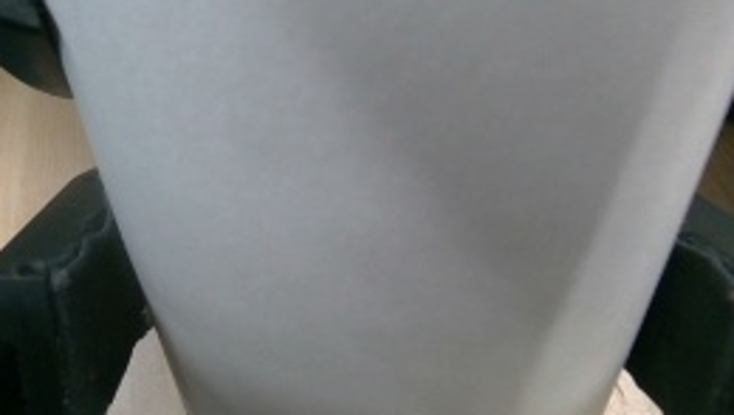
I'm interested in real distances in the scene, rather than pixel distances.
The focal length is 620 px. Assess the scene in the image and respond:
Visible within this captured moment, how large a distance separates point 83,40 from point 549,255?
1.73 inches

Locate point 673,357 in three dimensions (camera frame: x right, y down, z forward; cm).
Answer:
(3.7, 1.8, 7.9)

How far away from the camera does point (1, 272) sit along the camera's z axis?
2.49 inches

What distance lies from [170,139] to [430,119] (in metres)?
0.021

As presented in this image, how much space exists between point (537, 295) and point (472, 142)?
0.019m

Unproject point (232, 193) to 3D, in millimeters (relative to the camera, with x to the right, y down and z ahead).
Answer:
(-11, -1, 51)

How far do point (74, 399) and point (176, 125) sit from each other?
0.126 feet

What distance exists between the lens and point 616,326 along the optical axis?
69 mm

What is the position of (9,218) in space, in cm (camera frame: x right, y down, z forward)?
(-14.0, 0.5, 23.0)

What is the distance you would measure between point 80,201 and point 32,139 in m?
0.199

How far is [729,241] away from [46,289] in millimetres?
79

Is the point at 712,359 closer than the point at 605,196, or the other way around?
the point at 605,196

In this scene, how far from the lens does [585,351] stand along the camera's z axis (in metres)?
0.068

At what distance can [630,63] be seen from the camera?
45 mm

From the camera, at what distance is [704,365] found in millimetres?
75

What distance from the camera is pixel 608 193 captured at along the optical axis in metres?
0.053

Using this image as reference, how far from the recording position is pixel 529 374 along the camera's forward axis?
0.066 m

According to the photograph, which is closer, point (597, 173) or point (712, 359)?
point (597, 173)

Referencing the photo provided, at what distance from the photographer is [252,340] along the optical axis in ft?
0.206

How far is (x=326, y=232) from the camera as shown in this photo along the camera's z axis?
52 millimetres
